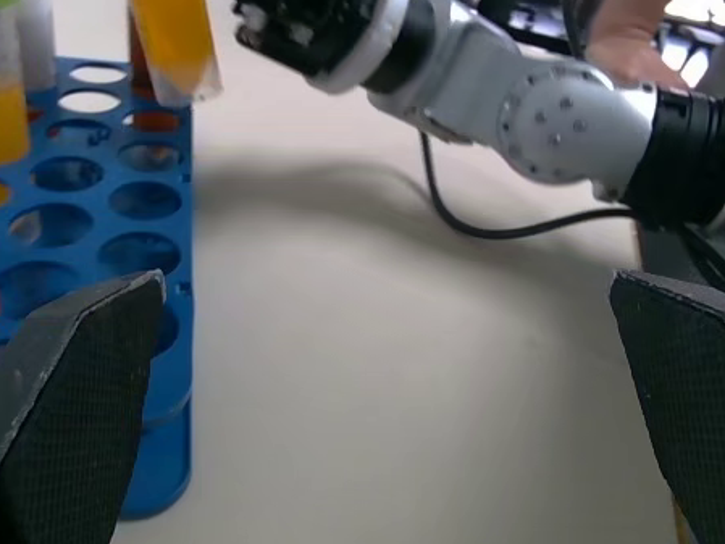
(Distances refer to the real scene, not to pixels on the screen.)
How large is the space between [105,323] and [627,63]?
0.73 metres

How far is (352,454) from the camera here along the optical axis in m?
0.22

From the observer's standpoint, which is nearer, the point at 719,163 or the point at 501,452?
the point at 501,452

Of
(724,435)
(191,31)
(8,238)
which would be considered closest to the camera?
(724,435)

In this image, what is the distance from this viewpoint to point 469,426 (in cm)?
24.3

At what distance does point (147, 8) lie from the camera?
0.778 feet

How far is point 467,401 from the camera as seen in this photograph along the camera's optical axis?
9.95 inches

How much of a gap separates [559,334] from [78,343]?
0.25m

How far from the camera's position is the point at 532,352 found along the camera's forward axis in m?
0.28

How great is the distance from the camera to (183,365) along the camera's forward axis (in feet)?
0.60

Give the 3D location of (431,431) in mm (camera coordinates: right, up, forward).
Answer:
(25, -58, 237)

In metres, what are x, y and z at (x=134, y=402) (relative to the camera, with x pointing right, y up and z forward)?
(-0.031, -0.018, 0.087)

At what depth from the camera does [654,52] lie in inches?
27.87

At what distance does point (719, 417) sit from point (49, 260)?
195 millimetres

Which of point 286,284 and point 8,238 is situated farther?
point 286,284

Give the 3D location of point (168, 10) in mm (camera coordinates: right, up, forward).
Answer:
(-76, 102, 241)

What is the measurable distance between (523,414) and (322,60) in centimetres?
16.5

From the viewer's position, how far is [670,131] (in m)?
0.28

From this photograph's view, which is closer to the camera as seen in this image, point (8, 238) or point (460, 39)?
point (8, 238)

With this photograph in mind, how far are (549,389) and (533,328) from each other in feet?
0.12

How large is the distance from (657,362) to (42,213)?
0.21m

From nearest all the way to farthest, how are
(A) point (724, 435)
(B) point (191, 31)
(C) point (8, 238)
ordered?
(A) point (724, 435)
(C) point (8, 238)
(B) point (191, 31)

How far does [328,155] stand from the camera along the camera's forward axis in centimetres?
38.0
